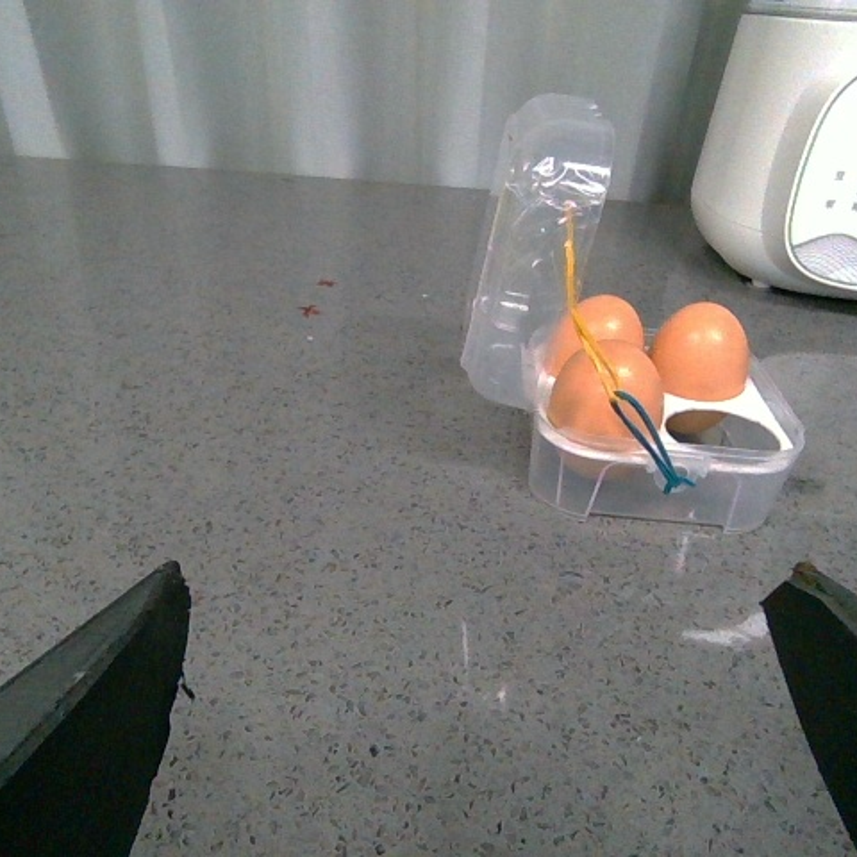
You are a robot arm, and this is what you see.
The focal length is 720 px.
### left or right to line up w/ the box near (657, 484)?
Right.

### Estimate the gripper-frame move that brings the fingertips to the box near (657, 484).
Right: 7.8 centimeters, down: 7.1 centimeters and forward: 13.3 centimeters.

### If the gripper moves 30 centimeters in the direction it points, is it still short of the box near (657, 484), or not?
No.

